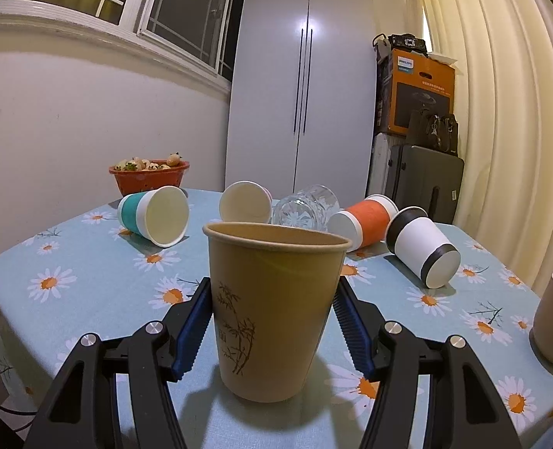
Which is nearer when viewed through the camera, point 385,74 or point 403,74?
point 403,74

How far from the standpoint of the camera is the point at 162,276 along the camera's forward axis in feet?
0.71

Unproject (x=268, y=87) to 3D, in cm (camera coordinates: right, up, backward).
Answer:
(-4.9, 94.9, -145.5)

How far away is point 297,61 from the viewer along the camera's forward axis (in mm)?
1357

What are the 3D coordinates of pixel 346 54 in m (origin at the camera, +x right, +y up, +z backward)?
(0.493, 1.175, -1.283)

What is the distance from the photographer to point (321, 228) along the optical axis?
31.4cm

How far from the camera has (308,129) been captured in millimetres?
1510

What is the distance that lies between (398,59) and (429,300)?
4.654 ft

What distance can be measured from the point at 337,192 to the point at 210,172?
886 millimetres

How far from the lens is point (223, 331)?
0.10m

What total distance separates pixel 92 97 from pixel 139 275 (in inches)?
27.17

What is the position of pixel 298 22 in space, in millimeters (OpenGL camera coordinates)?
(167, 1460, -1243)

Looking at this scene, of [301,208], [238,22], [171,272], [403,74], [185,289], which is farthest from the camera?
[238,22]

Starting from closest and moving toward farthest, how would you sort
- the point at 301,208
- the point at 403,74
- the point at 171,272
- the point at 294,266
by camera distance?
the point at 294,266 < the point at 171,272 < the point at 301,208 < the point at 403,74

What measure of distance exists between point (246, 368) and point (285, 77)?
1.71 m

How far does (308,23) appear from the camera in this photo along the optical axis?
123.5cm

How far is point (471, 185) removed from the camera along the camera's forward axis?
2.903 feet

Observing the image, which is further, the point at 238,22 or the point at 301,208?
the point at 238,22

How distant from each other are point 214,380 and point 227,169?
168.2cm

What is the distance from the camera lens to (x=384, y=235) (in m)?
0.31

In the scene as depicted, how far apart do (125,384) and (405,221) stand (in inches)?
12.64

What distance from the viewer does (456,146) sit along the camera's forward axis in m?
0.96

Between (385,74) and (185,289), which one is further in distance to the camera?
(385,74)
